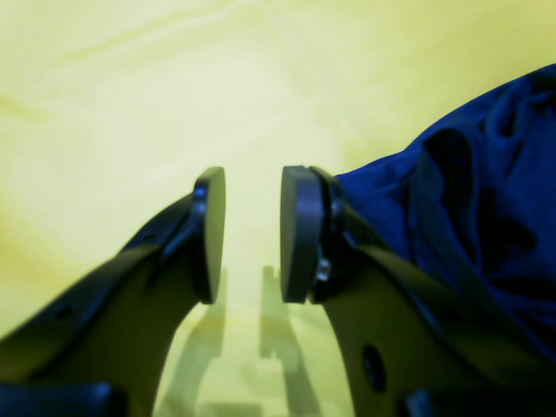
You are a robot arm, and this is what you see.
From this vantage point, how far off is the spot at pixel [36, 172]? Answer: 0.212 m
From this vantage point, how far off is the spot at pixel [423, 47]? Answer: 0.242 m
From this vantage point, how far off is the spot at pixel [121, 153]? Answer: 0.217 m
